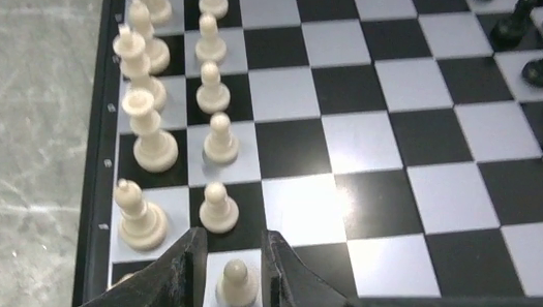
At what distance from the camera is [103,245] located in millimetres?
177

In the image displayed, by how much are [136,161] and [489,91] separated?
6.81 inches

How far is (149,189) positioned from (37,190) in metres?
0.061

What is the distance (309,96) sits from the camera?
0.727ft

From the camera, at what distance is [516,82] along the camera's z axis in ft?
0.756

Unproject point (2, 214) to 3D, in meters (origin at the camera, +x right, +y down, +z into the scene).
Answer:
(-0.125, 0.028, 0.201)

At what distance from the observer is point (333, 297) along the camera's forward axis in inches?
3.45

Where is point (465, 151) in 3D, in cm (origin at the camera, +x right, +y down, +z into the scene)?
(8.7, -0.1, 20.7)

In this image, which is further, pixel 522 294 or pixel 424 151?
pixel 424 151

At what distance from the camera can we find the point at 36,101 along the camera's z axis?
0.237 metres

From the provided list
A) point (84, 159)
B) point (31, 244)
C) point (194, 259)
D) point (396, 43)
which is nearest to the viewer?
point (194, 259)

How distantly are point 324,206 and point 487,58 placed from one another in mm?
124

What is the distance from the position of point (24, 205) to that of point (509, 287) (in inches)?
8.35

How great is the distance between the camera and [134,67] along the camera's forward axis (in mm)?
190

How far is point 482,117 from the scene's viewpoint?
218 mm

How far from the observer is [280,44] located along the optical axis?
24.0 centimetres

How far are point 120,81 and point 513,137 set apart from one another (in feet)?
0.622

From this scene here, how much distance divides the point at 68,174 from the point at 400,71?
0.172 meters

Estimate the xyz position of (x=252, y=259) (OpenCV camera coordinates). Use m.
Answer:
(-0.008, 0.042, 0.176)

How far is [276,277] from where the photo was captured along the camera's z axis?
0.097 meters

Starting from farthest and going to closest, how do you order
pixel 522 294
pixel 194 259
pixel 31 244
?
pixel 31 244, pixel 522 294, pixel 194 259

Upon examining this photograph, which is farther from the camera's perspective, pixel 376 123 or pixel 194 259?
pixel 376 123

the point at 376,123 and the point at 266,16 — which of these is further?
the point at 266,16
